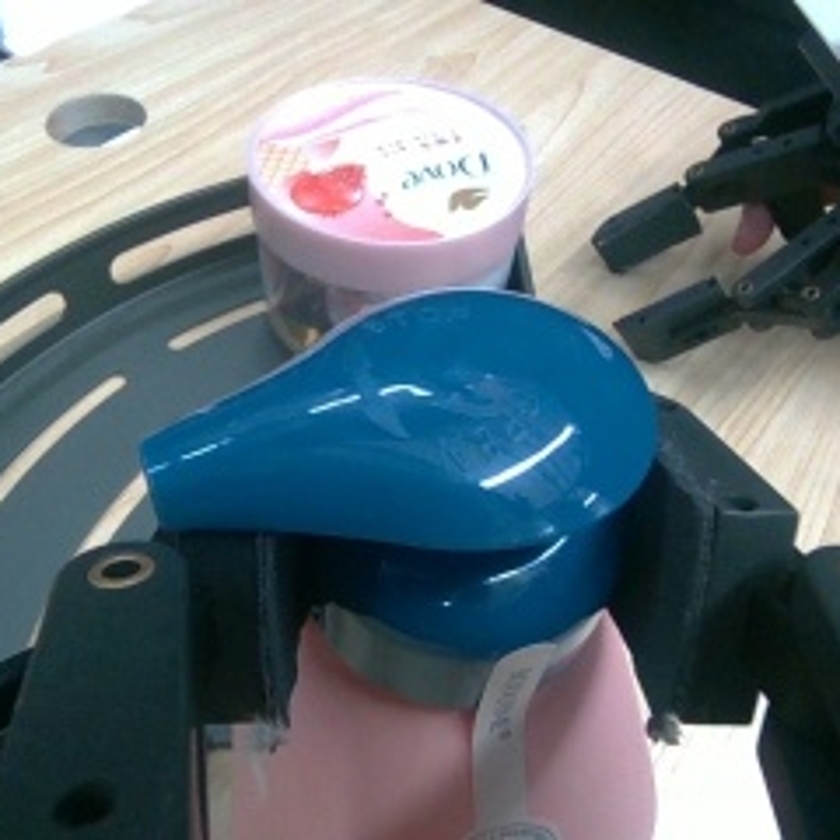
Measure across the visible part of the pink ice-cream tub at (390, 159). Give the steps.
Actual size ~ 9.5 cm
Opposite edges: (258, 233), (525, 149)
Size in the image = sqrt((525 - 258)**2 + (233 - 149)**2) = 280 px
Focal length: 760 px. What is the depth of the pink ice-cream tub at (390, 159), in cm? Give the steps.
Distance from the camera = focal length * actual size / size in the image = 760 * 9.5 / 280 = 25.8 cm
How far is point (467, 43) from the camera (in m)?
0.452
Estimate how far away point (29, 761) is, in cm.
5.1
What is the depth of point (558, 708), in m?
0.091
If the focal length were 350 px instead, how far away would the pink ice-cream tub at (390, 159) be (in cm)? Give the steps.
Distance from the camera = focal length * actual size / size in the image = 350 * 9.5 / 280 = 11.9 cm
